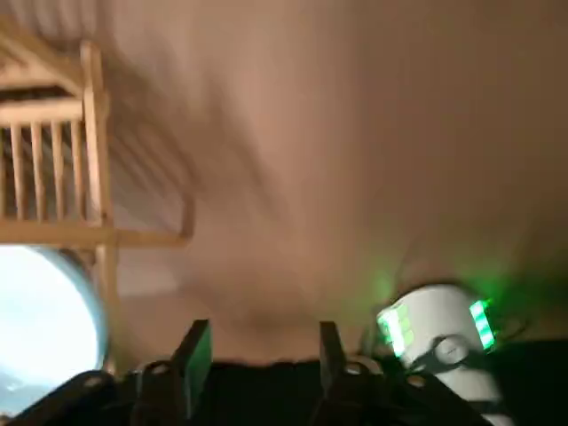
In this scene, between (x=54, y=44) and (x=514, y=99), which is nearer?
(x=54, y=44)

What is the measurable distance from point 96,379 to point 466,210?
50.7cm

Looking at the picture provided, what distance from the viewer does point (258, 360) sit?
799 mm

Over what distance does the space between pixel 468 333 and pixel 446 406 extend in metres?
0.573

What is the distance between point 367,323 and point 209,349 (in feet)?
1.958

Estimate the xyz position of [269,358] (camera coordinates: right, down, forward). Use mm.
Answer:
(-36, 331, 789)

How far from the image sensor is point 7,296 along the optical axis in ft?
1.112

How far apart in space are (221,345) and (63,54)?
2.011ft

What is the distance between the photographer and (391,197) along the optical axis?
0.478 metres

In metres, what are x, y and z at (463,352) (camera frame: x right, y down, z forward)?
(0.282, 0.218, 0.538)

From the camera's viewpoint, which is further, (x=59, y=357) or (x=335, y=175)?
(x=335, y=175)

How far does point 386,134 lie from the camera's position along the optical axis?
415mm

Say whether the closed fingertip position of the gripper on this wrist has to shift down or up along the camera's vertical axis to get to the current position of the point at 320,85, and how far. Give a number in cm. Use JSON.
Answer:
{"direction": "up", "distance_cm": 19.6}

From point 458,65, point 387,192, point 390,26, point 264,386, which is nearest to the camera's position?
point 390,26

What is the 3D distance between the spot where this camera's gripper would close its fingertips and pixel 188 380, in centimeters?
4.8

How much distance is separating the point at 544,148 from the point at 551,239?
18.1 cm

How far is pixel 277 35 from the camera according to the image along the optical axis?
344mm

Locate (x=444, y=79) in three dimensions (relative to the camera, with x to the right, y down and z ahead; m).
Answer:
(0.172, -0.147, 0.370)

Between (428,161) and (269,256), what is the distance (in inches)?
10.98

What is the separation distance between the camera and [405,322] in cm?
59.6

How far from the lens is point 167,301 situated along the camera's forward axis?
2.117 ft

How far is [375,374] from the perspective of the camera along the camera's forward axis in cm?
10.4

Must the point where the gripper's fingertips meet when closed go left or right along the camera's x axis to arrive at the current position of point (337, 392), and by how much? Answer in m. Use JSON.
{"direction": "right", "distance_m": 0.023}

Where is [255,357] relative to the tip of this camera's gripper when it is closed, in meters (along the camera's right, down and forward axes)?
(-0.060, 0.273, 0.631)

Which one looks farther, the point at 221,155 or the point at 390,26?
the point at 221,155

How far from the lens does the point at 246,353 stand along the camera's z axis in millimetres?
777

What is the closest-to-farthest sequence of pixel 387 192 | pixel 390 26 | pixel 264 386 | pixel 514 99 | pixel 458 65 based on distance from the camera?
pixel 390 26, pixel 458 65, pixel 514 99, pixel 387 192, pixel 264 386
